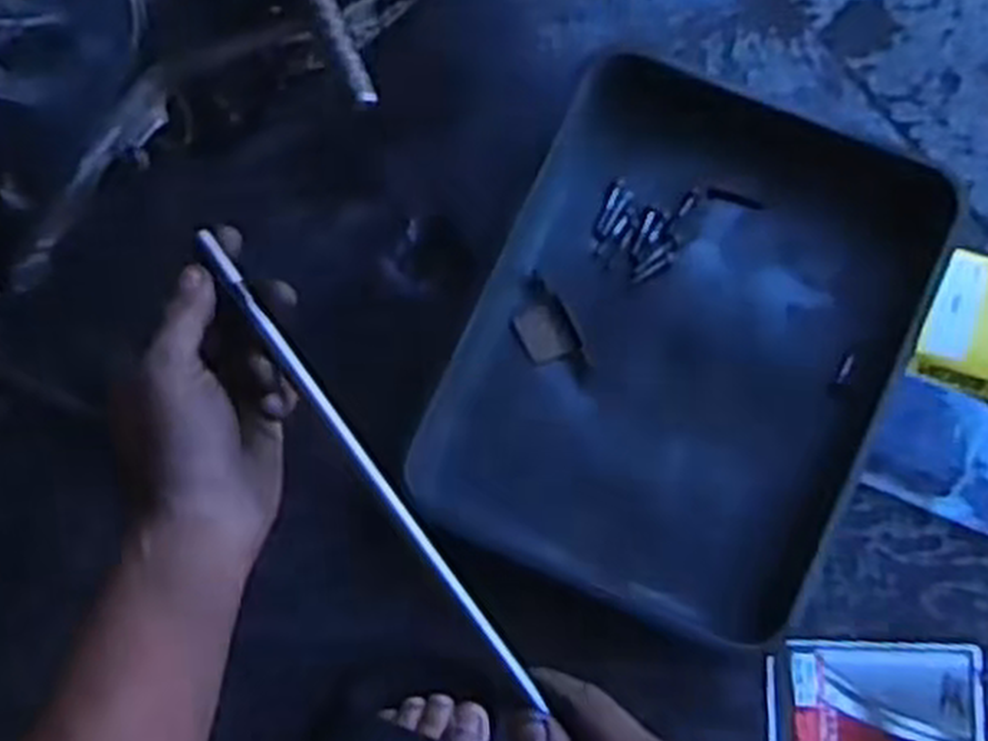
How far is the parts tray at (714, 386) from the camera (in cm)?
75.0
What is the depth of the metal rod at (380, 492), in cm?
47.9
